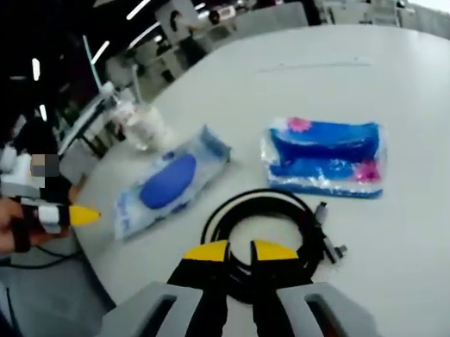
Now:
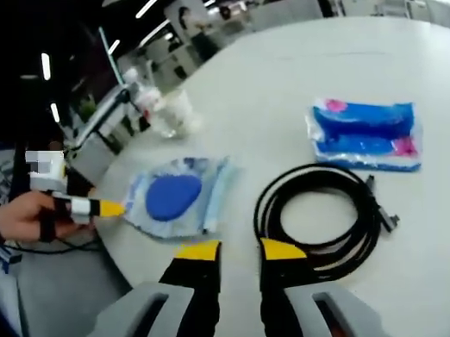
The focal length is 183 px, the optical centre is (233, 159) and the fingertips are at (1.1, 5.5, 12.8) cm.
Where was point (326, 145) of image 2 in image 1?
[280, 168]
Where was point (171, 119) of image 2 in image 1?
[143, 134]
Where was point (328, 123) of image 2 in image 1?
[284, 146]
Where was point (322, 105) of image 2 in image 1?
[283, 125]
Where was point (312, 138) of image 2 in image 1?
[266, 161]
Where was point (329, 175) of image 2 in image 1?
[276, 201]
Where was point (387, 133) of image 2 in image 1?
[348, 156]
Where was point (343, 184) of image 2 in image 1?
[290, 211]
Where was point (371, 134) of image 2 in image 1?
[331, 157]
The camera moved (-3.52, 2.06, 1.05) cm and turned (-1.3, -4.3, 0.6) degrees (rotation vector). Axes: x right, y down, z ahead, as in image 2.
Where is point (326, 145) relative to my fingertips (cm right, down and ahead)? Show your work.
In image 1: (280, 168)
Lens distortion: too large to triangulate
Depth by eye ≈ 18.3 cm
Right of the camera ≈ 10.2 cm
Down from the camera ≈ -1.6 cm
From the fingertips = (right, down, depth) - fingertips = (10.2, -1.6, 18.3) - (1.1, 5.5, 12.8) = (9.1, -7.1, 5.5) cm
If I closed now, would that point be between the fingertips? no
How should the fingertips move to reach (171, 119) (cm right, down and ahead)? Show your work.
In image 1: (143, 134)
Lens distortion: large, but it has little effect on this depth
Corrected for the turn = (143, 134) rotated by (1.3, 4.3, -0.6) degrees = (159, 132)
Shift in y = 132 - 119 = 13 px
Pixels from centre = 132 - 159 = -27 px
Depth = (focal length * move down - pixels from centre * move ahead) / shift = (183 * 2.06 - (-27) * 1.05) / 13 = (376.98 - (-28.35)) / 13 = 405.33 / 13 = 31.2 cm
Right of the camera ≈ -11.1 cm
Down from the camera ≈ -7.2 cm
From the fingertips = (right, down, depth) - fingertips = (-11.1, -7.2, 31.2) - (1.1, 5.5, 12.8) = (-12.2, -12.7, 18.4) cm
If I closed now, would that point be between the fingertips? no
